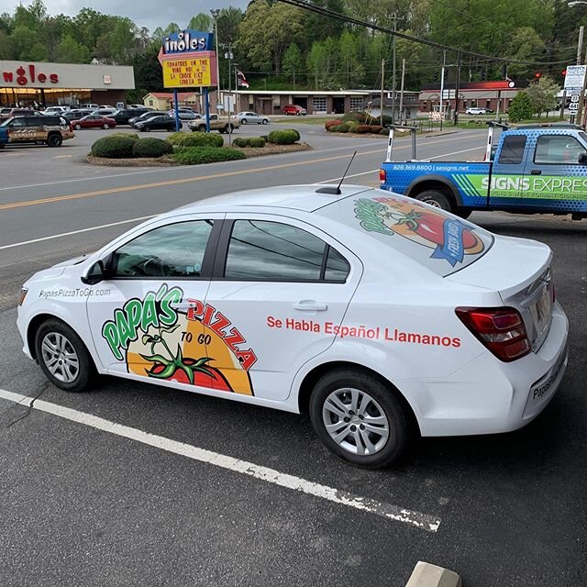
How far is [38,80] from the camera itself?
220 ft

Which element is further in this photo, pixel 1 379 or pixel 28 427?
pixel 1 379

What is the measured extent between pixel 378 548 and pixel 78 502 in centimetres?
173

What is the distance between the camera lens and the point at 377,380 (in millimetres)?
3422

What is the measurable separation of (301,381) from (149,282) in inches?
51.7

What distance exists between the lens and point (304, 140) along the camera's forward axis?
44312 millimetres

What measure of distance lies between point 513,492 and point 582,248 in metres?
7.25

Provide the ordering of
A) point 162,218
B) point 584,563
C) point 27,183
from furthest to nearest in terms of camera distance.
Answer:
point 27,183 > point 162,218 > point 584,563

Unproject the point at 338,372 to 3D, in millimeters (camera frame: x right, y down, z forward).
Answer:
(268, 468, 3523)

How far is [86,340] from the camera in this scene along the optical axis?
14.9 feet

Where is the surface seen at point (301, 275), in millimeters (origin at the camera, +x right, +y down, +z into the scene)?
(48, -110, 3662)

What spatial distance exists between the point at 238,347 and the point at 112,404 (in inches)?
55.4

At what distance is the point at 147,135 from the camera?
46219mm

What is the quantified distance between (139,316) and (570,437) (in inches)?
118

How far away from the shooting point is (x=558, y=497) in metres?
3.33

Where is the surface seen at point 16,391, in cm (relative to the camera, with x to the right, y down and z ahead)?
(-228, 80, 491)

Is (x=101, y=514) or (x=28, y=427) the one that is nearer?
(x=101, y=514)

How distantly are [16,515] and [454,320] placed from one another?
2.65 metres

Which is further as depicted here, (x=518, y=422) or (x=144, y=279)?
(x=144, y=279)

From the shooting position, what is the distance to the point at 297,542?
121 inches

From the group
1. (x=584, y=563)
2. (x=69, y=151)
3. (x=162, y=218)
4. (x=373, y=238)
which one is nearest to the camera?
(x=584, y=563)

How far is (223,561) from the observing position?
2.95m

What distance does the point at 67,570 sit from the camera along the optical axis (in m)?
2.92
